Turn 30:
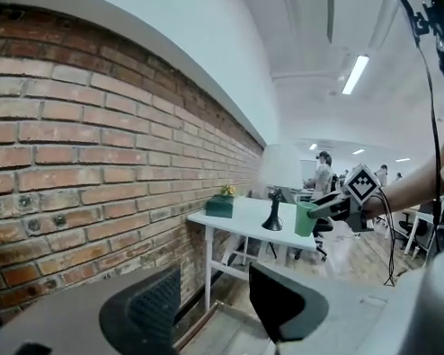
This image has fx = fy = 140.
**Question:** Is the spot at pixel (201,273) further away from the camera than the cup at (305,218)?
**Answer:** yes

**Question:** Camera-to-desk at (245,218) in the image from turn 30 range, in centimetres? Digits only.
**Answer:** 69.4

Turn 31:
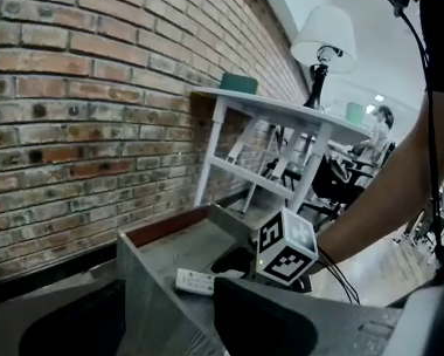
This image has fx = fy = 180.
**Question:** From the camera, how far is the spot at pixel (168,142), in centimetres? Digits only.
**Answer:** 67.9

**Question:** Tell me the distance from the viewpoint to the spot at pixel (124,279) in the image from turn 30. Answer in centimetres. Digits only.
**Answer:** 5.2

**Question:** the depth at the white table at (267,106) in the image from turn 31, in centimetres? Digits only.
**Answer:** 58.1

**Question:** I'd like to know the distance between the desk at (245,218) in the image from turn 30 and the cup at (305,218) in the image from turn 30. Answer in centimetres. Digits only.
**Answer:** 38.6

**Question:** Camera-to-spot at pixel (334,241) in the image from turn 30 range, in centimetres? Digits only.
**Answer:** 193.2

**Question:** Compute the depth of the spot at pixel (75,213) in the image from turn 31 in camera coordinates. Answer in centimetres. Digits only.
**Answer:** 43.1

